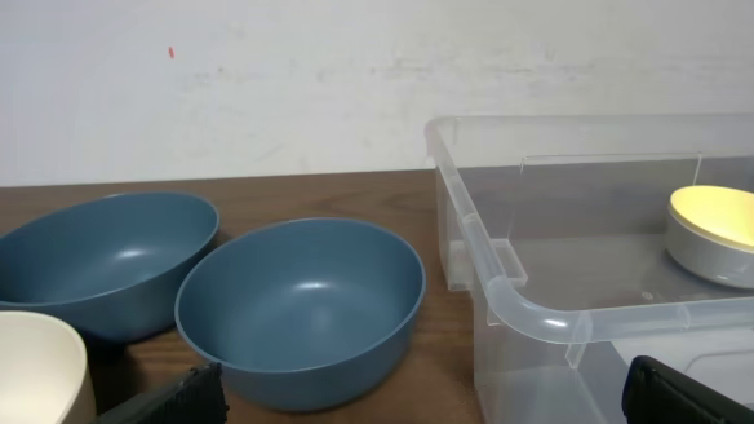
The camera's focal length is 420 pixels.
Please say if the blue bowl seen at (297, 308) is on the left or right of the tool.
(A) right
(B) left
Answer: B
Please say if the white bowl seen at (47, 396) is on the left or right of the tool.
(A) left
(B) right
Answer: A
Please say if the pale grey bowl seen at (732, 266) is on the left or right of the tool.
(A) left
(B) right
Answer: B
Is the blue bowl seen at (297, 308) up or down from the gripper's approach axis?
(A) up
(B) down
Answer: B
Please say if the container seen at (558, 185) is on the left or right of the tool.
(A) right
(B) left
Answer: A
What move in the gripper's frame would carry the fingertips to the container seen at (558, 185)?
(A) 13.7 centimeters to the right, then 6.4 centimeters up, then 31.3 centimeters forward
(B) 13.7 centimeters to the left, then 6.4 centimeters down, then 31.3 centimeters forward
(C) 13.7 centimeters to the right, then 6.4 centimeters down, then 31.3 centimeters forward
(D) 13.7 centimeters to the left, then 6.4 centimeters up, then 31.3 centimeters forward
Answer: C
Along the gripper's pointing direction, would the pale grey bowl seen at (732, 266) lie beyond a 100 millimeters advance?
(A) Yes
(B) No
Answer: A
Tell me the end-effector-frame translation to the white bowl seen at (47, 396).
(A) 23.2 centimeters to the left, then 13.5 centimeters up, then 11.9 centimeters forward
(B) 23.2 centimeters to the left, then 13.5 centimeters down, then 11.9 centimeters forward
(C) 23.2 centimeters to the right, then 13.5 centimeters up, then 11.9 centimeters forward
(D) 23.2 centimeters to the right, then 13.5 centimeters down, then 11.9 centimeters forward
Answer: B
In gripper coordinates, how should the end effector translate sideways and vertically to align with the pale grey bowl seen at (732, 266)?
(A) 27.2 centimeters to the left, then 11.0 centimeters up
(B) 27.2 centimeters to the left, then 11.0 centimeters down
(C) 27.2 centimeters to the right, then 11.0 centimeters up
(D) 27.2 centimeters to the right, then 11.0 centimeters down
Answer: D
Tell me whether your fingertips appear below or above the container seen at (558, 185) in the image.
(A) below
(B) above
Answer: A
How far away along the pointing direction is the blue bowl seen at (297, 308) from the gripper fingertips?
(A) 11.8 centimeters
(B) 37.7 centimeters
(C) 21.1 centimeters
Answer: C
